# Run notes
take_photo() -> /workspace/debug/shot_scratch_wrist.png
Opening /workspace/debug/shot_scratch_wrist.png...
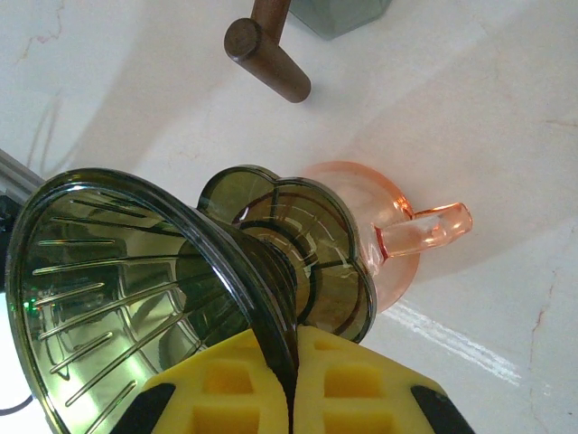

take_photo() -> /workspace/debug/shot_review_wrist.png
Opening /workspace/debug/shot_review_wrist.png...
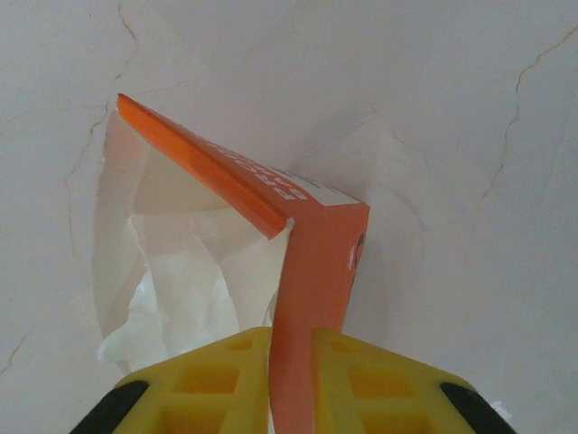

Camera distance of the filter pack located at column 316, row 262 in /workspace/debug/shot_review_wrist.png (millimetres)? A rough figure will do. I'd say 99 millimetres.
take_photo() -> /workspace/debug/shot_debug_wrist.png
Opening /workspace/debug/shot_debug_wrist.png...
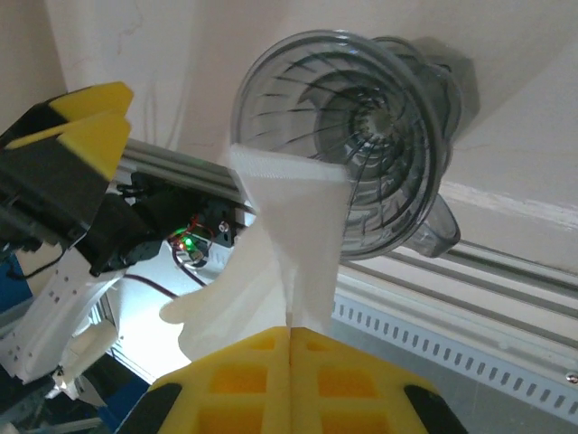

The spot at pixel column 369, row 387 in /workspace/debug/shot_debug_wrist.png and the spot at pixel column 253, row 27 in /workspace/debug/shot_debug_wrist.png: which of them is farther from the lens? The spot at pixel column 253, row 27 in /workspace/debug/shot_debug_wrist.png is further away.
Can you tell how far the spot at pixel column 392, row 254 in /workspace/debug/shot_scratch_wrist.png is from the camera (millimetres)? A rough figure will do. Maybe 165 millimetres.
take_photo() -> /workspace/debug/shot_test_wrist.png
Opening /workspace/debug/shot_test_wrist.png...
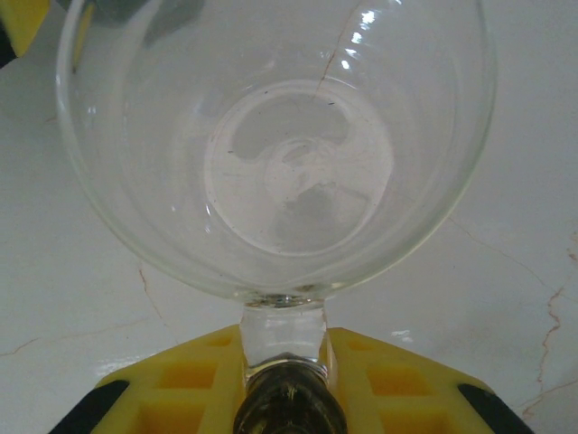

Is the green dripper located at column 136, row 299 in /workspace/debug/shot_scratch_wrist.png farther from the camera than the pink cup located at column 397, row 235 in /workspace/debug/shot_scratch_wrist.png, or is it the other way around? the pink cup
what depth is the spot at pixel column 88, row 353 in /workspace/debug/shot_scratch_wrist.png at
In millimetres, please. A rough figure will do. Its depth is about 123 millimetres.
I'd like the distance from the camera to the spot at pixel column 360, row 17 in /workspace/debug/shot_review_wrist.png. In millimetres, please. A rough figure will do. Depth: 197 millimetres.
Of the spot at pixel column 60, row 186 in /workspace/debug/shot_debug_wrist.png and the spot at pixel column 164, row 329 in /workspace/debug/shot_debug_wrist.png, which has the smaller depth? The spot at pixel column 60, row 186 in /workspace/debug/shot_debug_wrist.png is nearer the lens.
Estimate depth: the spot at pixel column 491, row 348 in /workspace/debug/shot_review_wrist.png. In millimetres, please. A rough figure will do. It's roughly 194 millimetres from the lens.
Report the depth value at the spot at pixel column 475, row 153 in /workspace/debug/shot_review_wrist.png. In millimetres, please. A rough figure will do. Maybe 192 millimetres.
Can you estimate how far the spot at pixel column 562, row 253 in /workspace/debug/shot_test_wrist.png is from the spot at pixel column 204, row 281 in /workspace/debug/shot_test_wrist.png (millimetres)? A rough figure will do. Around 200 millimetres.
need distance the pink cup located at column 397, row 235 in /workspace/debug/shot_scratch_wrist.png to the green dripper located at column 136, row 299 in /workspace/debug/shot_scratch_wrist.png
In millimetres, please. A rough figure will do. About 114 millimetres.
